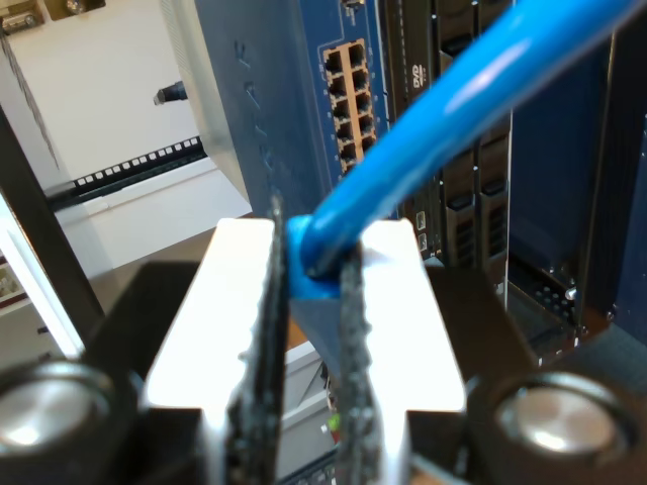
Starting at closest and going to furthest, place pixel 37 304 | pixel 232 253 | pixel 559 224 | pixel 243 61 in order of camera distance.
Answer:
pixel 232 253 → pixel 37 304 → pixel 243 61 → pixel 559 224

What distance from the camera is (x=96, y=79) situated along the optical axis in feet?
12.19

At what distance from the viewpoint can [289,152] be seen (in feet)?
1.42

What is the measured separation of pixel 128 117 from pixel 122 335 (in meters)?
3.98

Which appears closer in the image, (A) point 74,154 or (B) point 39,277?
(B) point 39,277

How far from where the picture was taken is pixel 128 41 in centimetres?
376.2

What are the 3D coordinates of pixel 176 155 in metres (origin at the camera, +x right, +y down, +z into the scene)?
(-0.284, -0.157, 1.135)

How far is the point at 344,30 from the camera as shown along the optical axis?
33.6cm

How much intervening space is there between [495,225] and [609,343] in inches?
10.52

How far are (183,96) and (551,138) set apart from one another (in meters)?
0.71

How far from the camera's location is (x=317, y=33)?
0.33 m

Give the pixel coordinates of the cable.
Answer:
(456, 102)

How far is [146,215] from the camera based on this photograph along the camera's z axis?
3.87 m

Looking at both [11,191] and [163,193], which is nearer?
[11,191]

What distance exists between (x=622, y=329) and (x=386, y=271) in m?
0.60

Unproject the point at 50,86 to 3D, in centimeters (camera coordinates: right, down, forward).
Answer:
(-164.8, -90.4, 364.1)

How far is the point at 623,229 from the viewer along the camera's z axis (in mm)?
545

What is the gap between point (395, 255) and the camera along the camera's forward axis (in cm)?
9.7
